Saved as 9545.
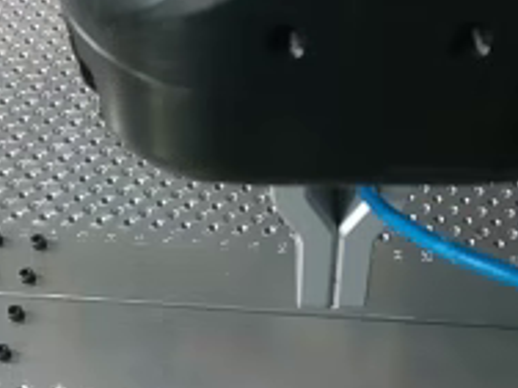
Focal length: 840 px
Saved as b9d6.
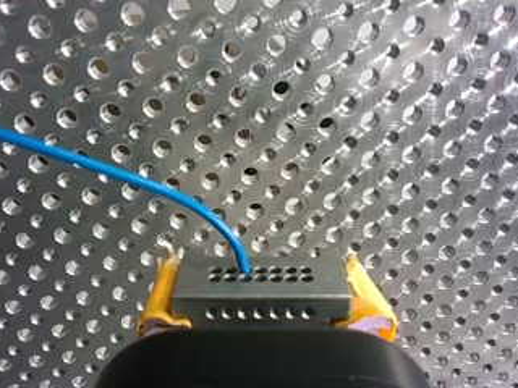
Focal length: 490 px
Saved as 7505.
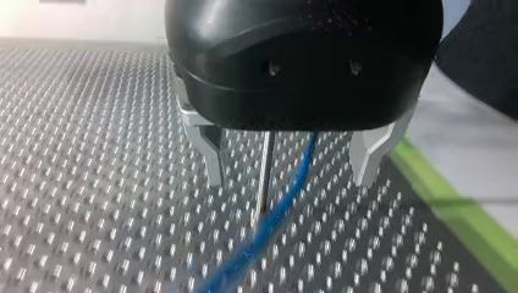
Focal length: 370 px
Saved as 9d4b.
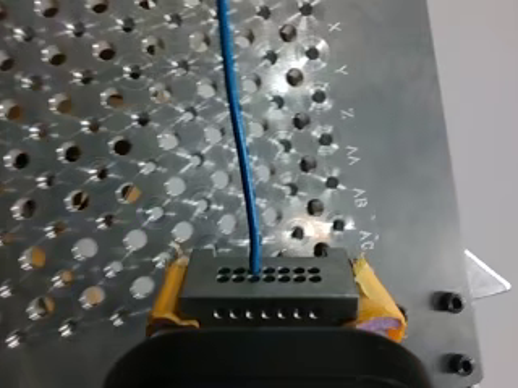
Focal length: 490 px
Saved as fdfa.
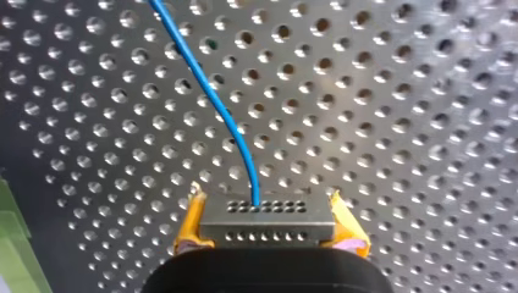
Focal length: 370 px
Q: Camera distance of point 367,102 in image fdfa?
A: 20.6 centimetres
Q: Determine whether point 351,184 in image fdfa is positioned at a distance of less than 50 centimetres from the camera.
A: yes
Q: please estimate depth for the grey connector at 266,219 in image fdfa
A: 11.2 centimetres
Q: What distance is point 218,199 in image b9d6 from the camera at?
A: 24.9 centimetres
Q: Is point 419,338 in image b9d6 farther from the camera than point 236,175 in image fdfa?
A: yes
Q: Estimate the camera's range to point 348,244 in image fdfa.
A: 11.3 centimetres
